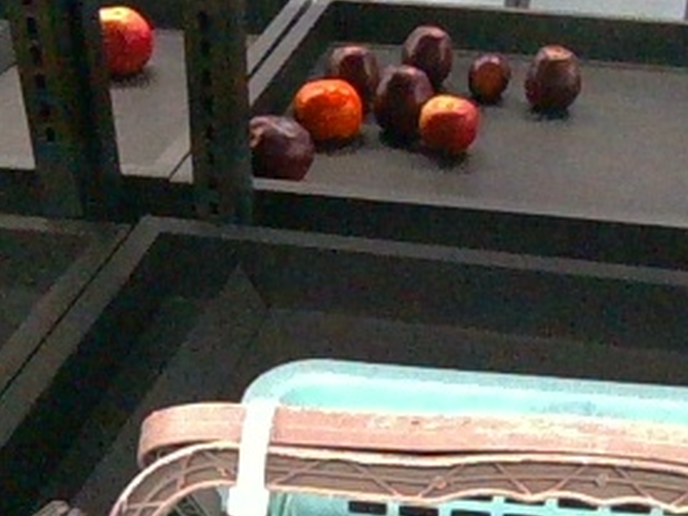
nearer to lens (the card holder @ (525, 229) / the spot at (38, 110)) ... Card holder not visible
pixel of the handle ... (599, 454)
